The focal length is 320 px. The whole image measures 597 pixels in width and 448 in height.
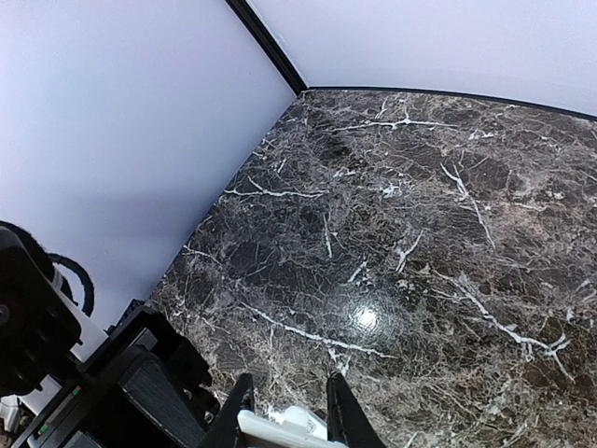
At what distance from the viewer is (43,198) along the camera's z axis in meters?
0.510

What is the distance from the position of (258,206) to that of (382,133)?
28.4cm

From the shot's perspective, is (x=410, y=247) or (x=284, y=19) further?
(x=284, y=19)

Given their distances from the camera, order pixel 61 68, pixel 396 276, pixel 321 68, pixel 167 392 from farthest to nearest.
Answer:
pixel 321 68
pixel 61 68
pixel 396 276
pixel 167 392

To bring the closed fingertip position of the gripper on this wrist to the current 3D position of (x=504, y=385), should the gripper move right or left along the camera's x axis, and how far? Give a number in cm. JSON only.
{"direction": "right", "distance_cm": 23.4}

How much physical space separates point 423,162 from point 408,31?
25.7 centimetres

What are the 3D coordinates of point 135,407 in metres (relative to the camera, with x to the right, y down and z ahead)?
(-0.061, 0.072, 0.103)

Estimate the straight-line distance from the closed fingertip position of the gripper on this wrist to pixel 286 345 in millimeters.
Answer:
369

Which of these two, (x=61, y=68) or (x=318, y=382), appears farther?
(x=61, y=68)

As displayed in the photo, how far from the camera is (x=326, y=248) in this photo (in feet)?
1.636

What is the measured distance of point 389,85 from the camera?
2.118ft

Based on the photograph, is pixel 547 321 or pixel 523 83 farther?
pixel 523 83

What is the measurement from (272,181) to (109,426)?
1.952 ft

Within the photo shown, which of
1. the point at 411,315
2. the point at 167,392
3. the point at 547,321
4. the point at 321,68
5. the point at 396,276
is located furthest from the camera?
the point at 321,68

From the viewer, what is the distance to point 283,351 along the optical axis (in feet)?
1.442

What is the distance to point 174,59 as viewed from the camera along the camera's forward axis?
620mm

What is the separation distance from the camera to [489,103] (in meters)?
0.466

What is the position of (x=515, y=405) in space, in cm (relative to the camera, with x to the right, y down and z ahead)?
(24.2, 19.3, 24.5)

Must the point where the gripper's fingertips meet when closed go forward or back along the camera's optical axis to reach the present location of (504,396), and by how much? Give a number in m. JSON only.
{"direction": "forward", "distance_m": 0.164}

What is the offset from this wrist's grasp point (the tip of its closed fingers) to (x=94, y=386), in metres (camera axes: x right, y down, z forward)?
(-0.077, 0.012, 0.005)

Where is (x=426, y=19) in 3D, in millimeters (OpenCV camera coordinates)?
(238, -357, 441)

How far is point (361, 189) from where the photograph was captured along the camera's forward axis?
52.5 cm

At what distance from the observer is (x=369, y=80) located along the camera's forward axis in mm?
672

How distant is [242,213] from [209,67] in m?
0.363

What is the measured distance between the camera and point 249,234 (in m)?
0.613

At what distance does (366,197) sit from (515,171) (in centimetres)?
24.4

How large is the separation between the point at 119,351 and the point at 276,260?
1.387 ft
